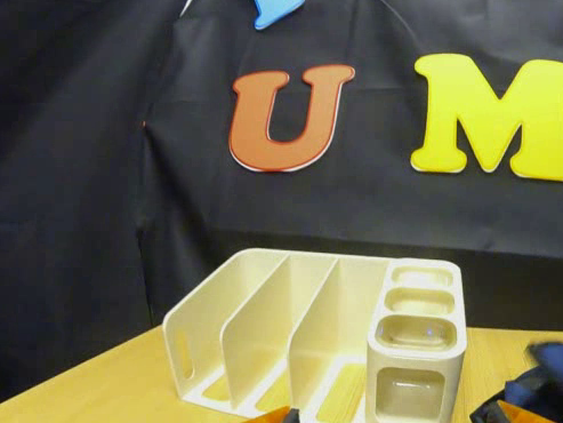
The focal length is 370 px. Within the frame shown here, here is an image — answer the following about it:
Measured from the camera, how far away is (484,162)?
1.922 feet

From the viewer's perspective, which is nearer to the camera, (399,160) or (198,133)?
(399,160)

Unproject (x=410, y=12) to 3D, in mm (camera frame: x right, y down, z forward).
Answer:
(239, -529, 676)

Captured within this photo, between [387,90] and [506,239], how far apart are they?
41.5 centimetres

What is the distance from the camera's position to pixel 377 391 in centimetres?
30.9

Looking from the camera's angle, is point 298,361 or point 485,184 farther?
point 485,184

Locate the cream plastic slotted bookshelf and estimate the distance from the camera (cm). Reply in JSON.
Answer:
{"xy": [321, 338], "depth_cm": 43.3}

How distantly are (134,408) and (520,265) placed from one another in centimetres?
67.4

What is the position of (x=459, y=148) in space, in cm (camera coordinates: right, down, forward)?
(32.3, -14.6, 61.2)

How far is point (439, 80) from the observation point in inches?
25.07

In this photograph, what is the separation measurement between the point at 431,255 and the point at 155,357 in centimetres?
52.7

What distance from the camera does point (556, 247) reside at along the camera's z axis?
0.506 metres

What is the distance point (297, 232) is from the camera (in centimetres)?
75.2

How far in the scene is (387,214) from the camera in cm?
66.9

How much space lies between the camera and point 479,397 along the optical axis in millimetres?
350

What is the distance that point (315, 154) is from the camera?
2.463 ft

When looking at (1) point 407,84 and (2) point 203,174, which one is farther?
(2) point 203,174

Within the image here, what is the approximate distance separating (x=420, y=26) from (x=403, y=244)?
1.787ft
